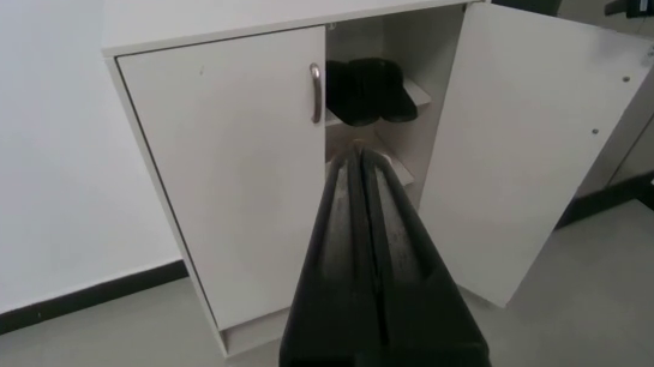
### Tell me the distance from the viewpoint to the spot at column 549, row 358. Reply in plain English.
Estimated at 103.8 centimetres.

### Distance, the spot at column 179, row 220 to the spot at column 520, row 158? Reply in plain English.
It's about 58.3 centimetres.

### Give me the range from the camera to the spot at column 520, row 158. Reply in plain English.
Maybe 68.7 centimetres.

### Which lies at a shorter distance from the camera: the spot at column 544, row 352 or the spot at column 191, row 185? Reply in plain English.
Closer: the spot at column 191, row 185

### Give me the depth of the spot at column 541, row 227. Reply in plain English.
About 73.7 centimetres from the camera.

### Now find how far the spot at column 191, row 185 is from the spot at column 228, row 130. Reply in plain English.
Looks like 10.4 centimetres.

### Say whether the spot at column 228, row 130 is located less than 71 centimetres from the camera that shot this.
yes

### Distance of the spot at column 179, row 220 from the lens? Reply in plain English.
I'd estimate 60.5 centimetres.

